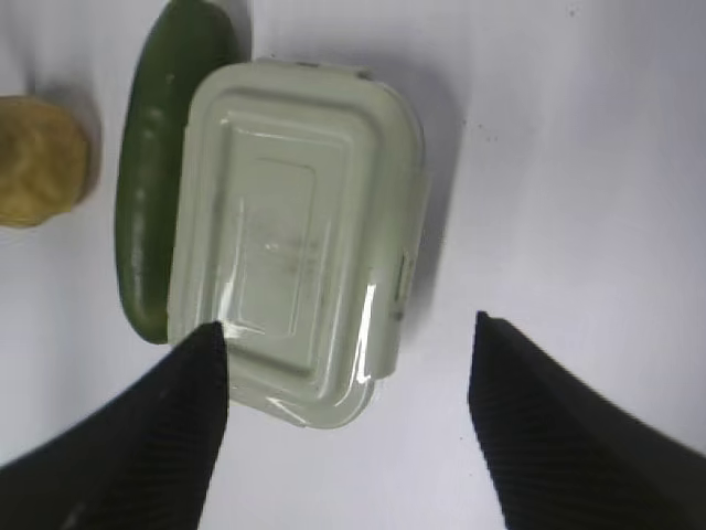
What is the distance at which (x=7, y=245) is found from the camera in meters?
0.361

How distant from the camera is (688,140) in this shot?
0.214 m

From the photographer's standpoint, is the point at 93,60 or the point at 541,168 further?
the point at 93,60

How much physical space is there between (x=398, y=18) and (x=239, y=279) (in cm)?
14.0

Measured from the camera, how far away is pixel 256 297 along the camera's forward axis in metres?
0.227

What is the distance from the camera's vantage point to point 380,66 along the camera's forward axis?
258 millimetres

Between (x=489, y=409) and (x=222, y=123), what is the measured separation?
0.162m

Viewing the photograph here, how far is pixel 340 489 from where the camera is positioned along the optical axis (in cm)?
28.8

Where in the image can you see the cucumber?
(159, 166)

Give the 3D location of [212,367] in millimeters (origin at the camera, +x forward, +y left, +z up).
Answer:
(106, 28, -24)

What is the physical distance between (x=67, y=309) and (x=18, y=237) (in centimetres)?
6.0

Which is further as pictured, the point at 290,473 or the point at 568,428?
the point at 290,473

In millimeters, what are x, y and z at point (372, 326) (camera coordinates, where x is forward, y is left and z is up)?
(212, -7, -32)

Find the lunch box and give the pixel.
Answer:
(293,237)

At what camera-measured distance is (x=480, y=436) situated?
0.116 m

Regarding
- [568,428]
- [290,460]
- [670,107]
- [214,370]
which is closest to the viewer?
[568,428]

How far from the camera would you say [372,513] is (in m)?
0.283

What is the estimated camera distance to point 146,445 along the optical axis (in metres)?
0.076

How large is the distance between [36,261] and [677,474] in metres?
0.377
